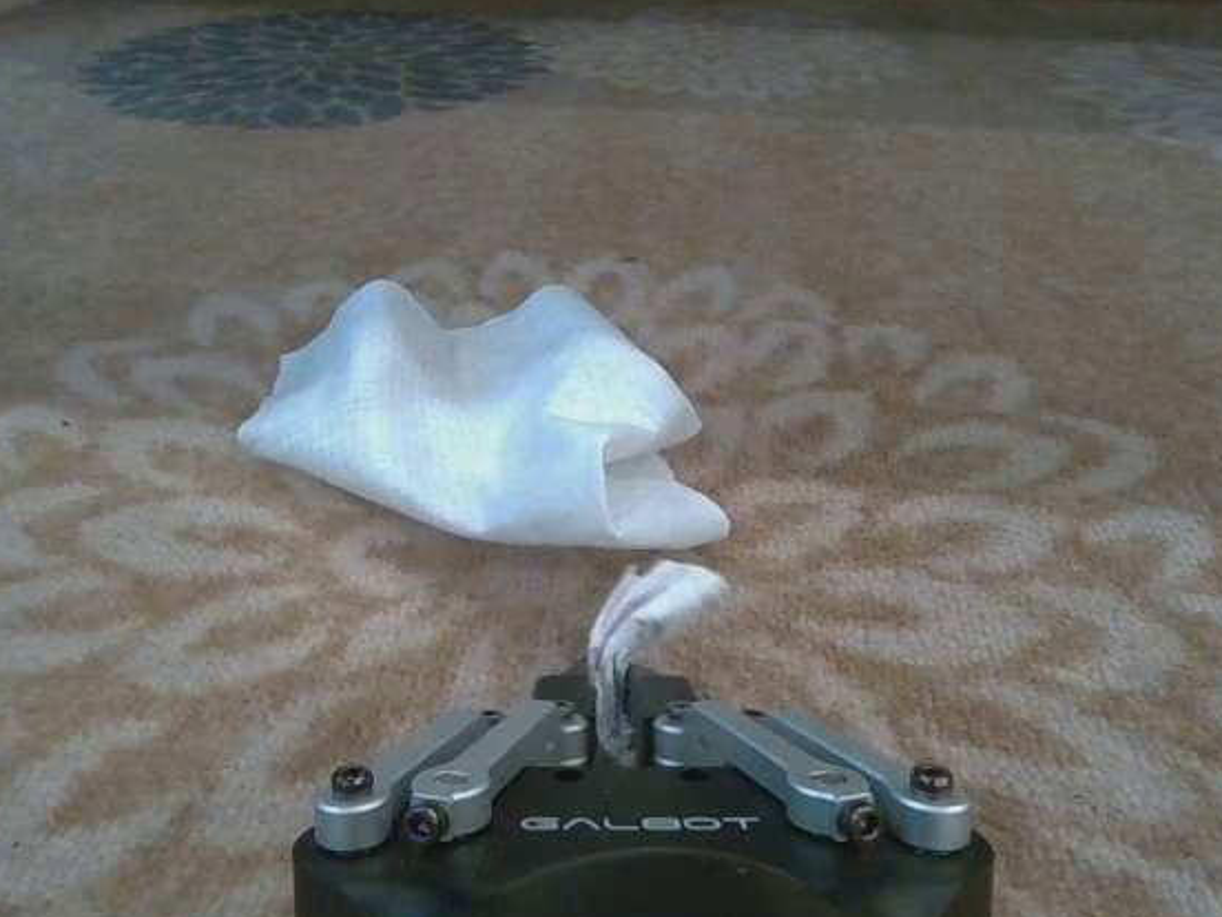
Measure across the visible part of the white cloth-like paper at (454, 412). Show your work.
Real size ≈ 15.4 cm
Edge pixels: (263, 405), (698, 421)
Apparent size = √((698 - 263)² + (421 - 405)²) = 435 px
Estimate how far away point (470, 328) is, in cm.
34.4
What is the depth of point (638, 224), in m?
0.457
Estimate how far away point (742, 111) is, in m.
0.614
